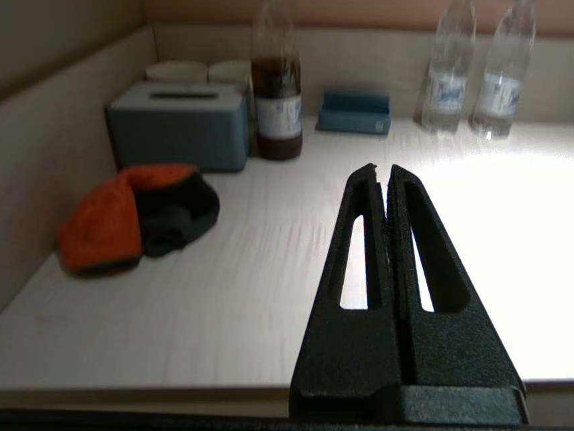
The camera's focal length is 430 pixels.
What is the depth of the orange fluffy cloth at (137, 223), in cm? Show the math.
Physical span ~ 8.3 cm
Opposite edges: (118, 174), (150, 256)
Span in pixels = sqrt((150 - 118)**2 + (256 - 174)**2) = 88 px
Distance from the camera = focal length * physical span / span in pixels = 430 * 8.3 / 88 = 40.6 cm
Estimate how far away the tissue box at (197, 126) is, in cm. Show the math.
Physical span ~ 16.5 cm
Opposite edges: (108, 123), (248, 128)
Span in pixels = sqrt((248 - 108)**2 + (128 - 123)**2) = 140 px
Distance from the camera = focal length * physical span / span in pixels = 430 * 16.5 / 140 = 50.7 cm
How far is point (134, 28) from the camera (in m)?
0.624
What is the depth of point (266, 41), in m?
0.527
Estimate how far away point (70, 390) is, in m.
0.304
